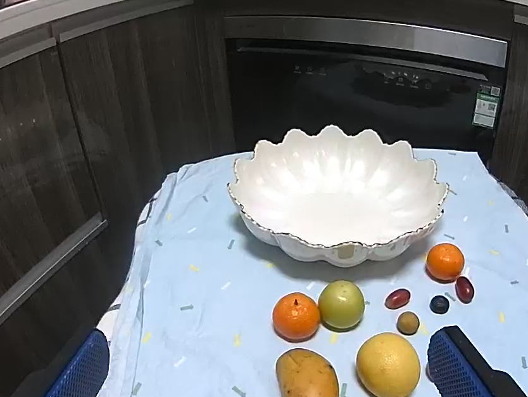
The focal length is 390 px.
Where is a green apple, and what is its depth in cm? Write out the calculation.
Position in the image: (341, 300)
Opposite edges: (336, 281), (347, 329)
Span in pixels = sqrt((347 - 336)**2 + (329 - 281)**2) = 49 px
Actual span ~ 4.9 cm
Distance = focal length * actual span / span in pixels = 390 * 4.9 / 49 = 39.0 cm
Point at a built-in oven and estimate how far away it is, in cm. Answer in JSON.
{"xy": [422, 85], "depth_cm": 66.9}
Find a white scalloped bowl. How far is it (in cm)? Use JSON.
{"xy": [344, 200], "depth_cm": 55.5}
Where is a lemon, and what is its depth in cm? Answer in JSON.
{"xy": [387, 357], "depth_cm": 29.4}
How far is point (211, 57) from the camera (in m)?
0.82
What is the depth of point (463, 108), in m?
0.65
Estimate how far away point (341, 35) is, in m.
0.68
